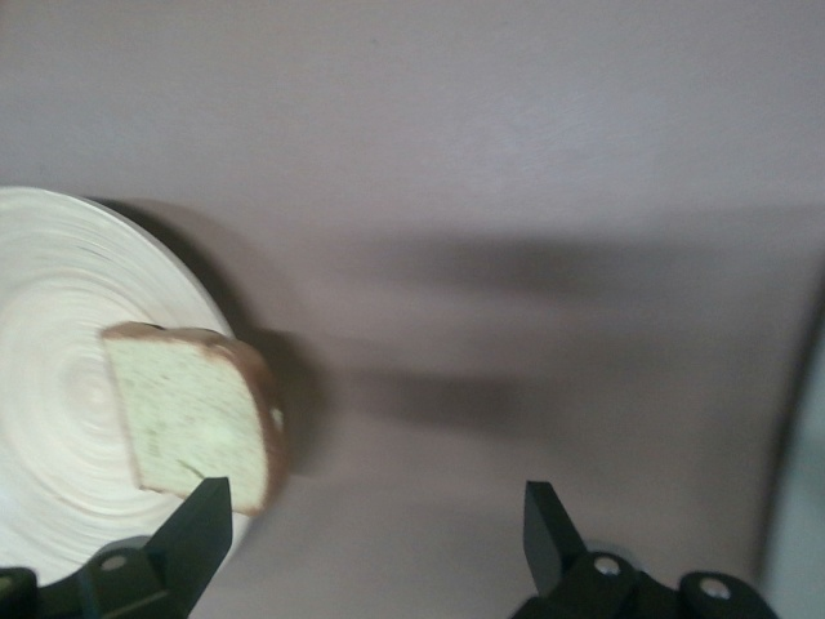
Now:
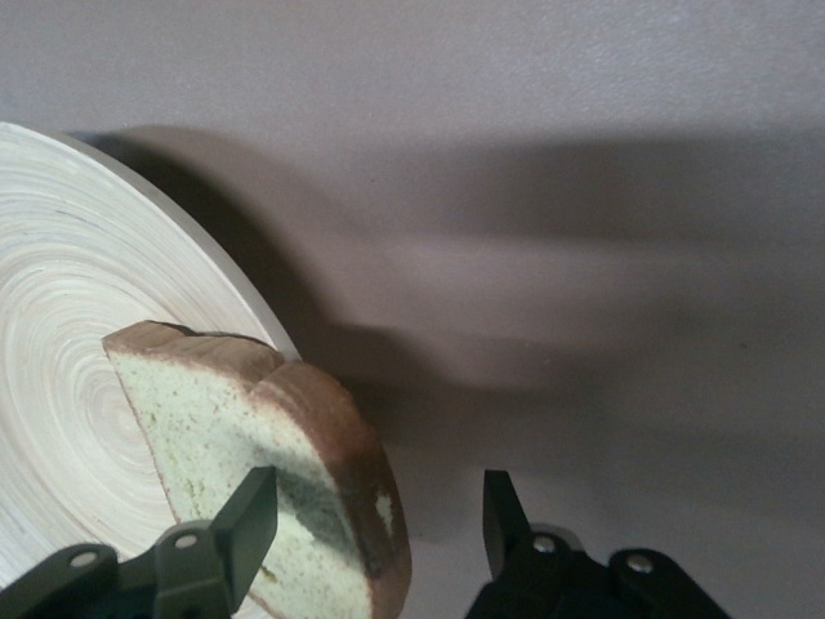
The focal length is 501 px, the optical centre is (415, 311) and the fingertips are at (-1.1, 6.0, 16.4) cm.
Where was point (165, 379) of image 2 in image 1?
[148, 353]
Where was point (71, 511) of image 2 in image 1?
[34, 471]
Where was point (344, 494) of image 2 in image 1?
[257, 404]
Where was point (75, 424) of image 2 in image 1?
[53, 401]
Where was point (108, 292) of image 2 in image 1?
[102, 301]
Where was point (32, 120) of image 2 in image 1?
[60, 186]
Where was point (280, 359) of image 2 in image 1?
[225, 338]
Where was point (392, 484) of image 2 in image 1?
[283, 405]
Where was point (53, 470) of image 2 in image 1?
[25, 437]
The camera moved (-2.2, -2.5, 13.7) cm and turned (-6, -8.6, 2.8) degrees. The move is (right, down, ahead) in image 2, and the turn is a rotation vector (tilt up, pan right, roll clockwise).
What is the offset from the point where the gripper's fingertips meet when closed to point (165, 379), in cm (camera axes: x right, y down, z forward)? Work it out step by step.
Same point in image 1: (148, 353)
Lens distortion: small
With the camera's turn undone = (148, 353) rotated by (6, 8.6, -2.8) degrees = (240, 310)
Shift in x = 240 − 165 = 75 px
Pixels from centre = 240 − 415 = -175 px
Depth = (focal length × move right − pixels from centre × move ahead) ÷ shift = (501 × (-2.2) − (-175) × 13.7) ÷ 75 = (-1102.2 − (-2397.5)) ÷ 75 = 1295.3 ÷ 75 = 17.3 cm
Right of the camera = (x − centre x) × depth ÷ focal length = (165 − 415) × 17.3 ÷ 501 = -8.6 cm
Down from the camera = (y − centre y) × depth ÷ focal length = (379 − 311) × 17.3 ÷ 501 = 2.3 cm
Offset = (right, down, depth) − fingertips = (-8.6, 2.3, 17.3) − (-1.1, 6.0, 16.4) = (-7.5, -3.7, 0.9) cm
Between the fingers? no
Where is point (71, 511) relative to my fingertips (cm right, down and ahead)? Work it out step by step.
Same point in image 1: (34, 471)
Lens distortion: small
With the camera's turn undone = (34, 471) rotated by (6, 8.6, -2.8) degrees = (155, 418)
Shift in y = 418 − 511 = -93 px
Pixels from centre = 418 − 311 = 107 px
Depth = (focal length × move down − pixels from centre × move ahead) ÷ shift = (501 × (-2.5) − 107 × 13.7) ÷ (-93) = (-1252.5 − 1465.9) ÷ (-93) = -2718.4 ÷ (-93) = 29.2 cm
Right of the camera ≈ -20.4 cm
Down from the camera ≈ 11.8 cm
Offset = (right, down, depth) − fingertips = (-20.4, 11.8, 29.2) − (-1.1, 6.0, 16.4) = (-19.3, 5.8, 12.8) cm
Between the fingers? no
